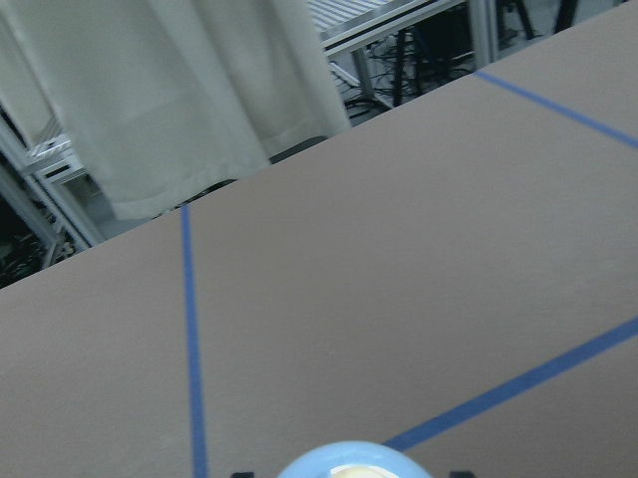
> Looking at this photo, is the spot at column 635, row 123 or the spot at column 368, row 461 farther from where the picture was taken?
the spot at column 635, row 123
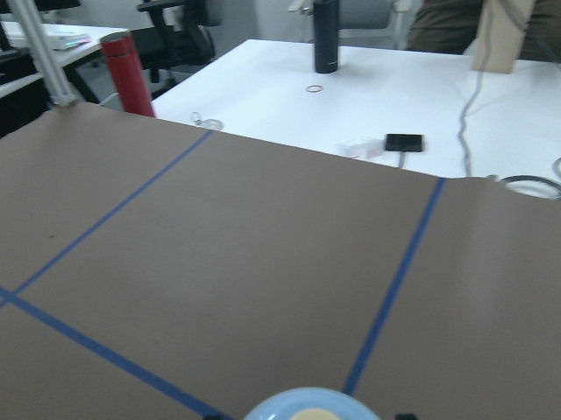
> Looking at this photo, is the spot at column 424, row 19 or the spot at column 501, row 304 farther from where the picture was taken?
the spot at column 424, row 19
